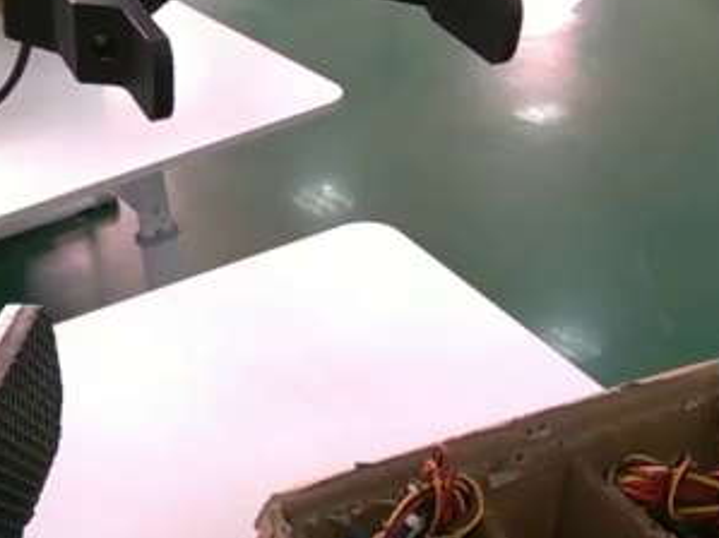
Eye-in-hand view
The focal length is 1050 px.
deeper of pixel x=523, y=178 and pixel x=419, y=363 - pixel x=523, y=178
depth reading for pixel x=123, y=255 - 2.45 m
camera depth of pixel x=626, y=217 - 2.57 m
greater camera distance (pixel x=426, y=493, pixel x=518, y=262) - pixel x=518, y=262
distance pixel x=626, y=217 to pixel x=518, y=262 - 0.34 m
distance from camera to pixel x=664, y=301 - 2.28 m
